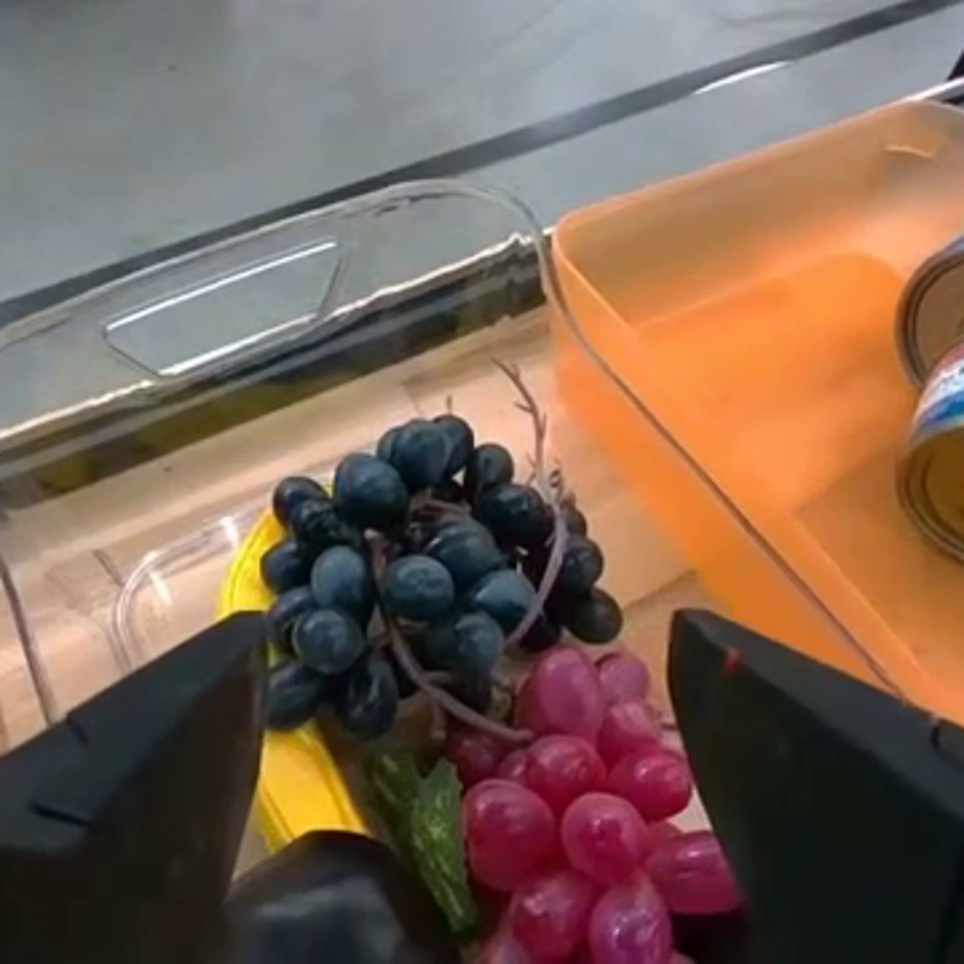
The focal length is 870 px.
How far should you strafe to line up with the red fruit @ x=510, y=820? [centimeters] Right: 1.4 cm.
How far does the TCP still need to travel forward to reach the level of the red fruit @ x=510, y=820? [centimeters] 5.3 cm.
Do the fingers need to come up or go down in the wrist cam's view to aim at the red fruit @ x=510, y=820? Down.
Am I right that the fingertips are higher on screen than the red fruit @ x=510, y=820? Yes.
